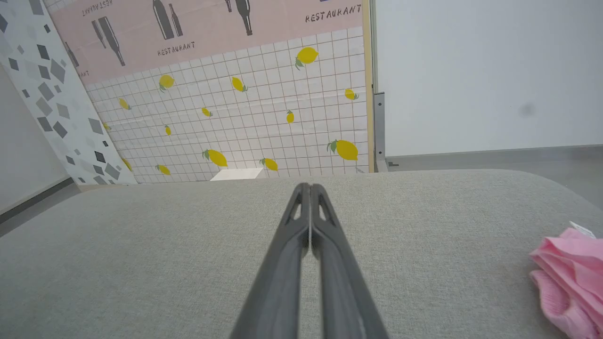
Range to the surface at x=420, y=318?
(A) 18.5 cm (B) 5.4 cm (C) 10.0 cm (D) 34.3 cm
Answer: A
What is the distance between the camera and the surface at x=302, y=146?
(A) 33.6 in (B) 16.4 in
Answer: A
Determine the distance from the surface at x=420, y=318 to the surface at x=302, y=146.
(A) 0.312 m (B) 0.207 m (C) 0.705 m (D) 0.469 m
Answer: C
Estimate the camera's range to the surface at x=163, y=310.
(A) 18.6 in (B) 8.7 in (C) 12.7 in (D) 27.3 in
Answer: B
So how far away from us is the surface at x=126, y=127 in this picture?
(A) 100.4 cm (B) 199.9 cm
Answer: A
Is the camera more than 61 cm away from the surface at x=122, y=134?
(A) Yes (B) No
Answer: A
